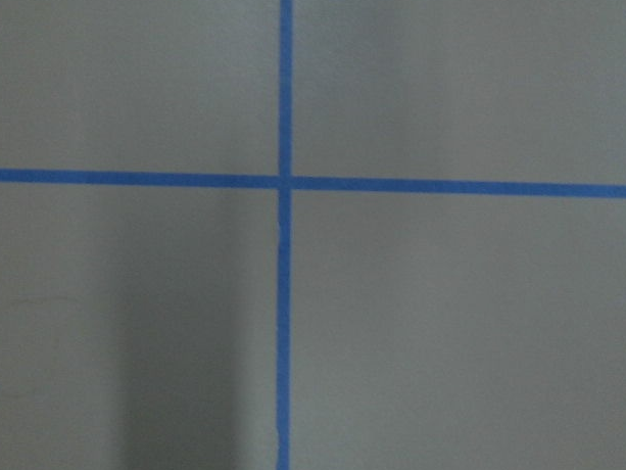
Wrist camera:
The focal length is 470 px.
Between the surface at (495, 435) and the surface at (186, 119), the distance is 0.344 m.
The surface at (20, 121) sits 0.366 m from the camera.
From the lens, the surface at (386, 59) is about 0.374 m away.
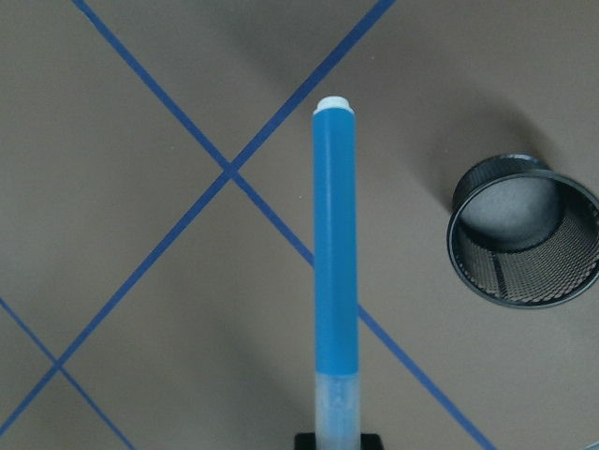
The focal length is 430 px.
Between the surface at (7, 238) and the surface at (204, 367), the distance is 0.312 m.
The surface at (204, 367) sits 0.512 m from the camera.
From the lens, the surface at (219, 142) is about 0.425 m away.
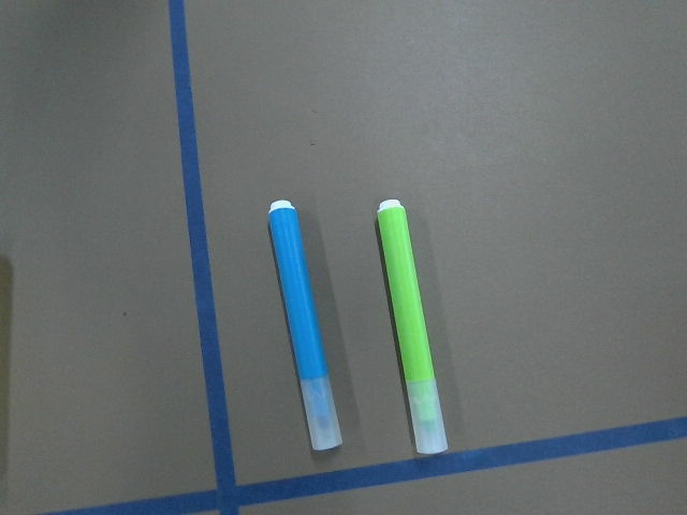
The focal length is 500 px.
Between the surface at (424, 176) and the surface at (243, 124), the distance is 0.114 m.
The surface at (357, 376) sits 0.266 m from the camera.
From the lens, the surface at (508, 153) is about 0.287 m away.
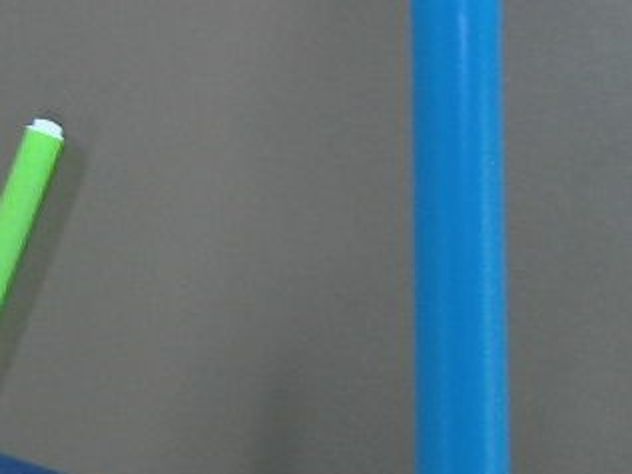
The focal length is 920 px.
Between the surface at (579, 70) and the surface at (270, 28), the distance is 0.132 m.
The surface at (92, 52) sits 0.410 m from the camera.
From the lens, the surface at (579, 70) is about 0.369 m away.
